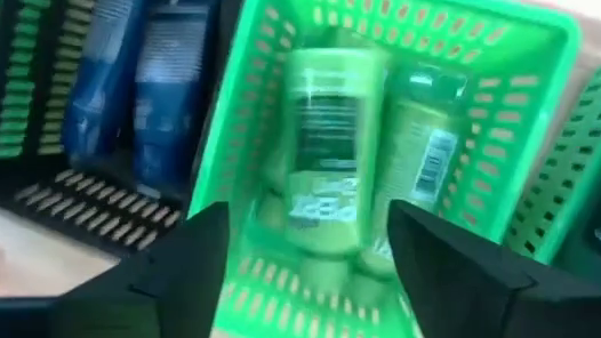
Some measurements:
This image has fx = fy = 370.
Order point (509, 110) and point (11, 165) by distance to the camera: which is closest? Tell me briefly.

Point (509, 110) is closer to the camera.

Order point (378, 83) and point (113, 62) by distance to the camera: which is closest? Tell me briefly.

Point (378, 83) is closer to the camera.

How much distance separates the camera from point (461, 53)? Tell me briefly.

I'd estimate 0.165 metres.

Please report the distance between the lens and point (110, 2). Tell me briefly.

Point (110, 2) sits about 0.177 metres away.

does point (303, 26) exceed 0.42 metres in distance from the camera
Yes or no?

No.

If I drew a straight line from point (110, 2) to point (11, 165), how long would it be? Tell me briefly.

Around 0.096 metres.

